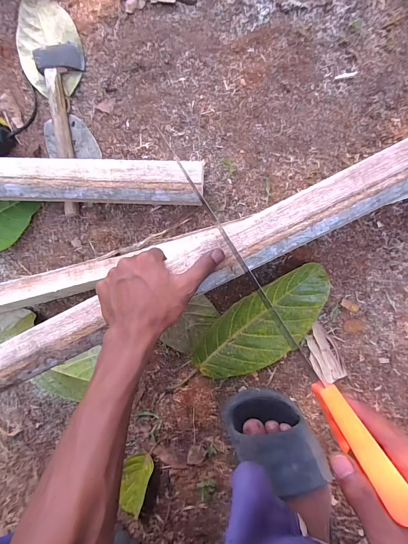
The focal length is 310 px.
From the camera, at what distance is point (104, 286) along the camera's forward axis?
13.97 inches

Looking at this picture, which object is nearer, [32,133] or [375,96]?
[375,96]

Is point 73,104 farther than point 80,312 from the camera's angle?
Yes

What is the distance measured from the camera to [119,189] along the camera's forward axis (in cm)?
44.8

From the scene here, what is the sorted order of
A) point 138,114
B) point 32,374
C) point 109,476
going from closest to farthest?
point 109,476 < point 32,374 < point 138,114

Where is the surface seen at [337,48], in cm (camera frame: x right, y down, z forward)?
(19.4, -32.4, 45.1)

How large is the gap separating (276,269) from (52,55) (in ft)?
1.572

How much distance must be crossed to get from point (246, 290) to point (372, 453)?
0.887 feet

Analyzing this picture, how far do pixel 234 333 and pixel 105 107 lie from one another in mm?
408

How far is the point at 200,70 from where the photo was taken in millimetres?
477

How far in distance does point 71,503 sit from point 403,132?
57.6 centimetres

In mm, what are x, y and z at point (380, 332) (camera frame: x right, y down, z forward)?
(253, 87, 445)

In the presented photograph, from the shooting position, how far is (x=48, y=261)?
1.678 feet

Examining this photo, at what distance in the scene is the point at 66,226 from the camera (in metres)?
0.505

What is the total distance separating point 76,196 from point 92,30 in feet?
0.889

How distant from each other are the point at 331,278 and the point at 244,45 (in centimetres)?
37.2

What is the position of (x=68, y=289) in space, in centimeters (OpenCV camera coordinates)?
(-20.7, 2.7, 47.6)

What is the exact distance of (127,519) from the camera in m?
0.496

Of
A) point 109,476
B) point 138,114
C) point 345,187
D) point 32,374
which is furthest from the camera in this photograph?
point 138,114

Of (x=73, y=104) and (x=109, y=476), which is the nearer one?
(x=109, y=476)

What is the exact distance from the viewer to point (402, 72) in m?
0.437

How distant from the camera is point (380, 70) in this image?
0.442m

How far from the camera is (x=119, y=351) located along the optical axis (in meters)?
0.321
